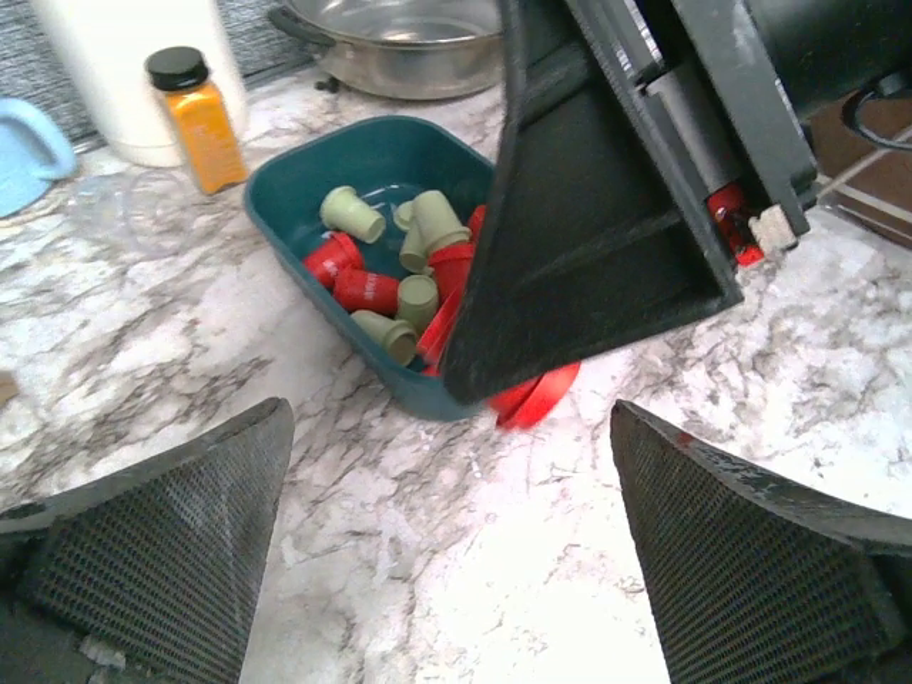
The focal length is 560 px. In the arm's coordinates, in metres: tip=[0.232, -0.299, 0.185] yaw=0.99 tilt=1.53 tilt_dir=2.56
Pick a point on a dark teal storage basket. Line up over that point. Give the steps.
Dark teal storage basket: at (391, 157)
Spot straight below the gripper: (436, 586)
Error right in the picture ≈ -0.045 m
Error up in the picture ≈ 0.326 m
Picture right, in the arm's axes = (cos(yaw), sin(yaw)) = (cos(0.99), sin(0.99)) = (0.549, 0.836)
Picture up, in the arm's axes = (-sin(yaw), cos(yaw)) = (-0.836, 0.549)
Move = error right × picture right + error up × picture up = -0.045 × (0.549, 0.836) + 0.326 × (-0.836, 0.549) = (-0.297, 0.141) m
New position = tip + move = (0.232, -0.299) + (-0.297, 0.141) = (-0.065, -0.158) m
Length of the move = √((-0.297)² + 0.141²) = 0.329 m
Lined up already (within 0.02 m)? 0.329 ≥ 0.02, so no
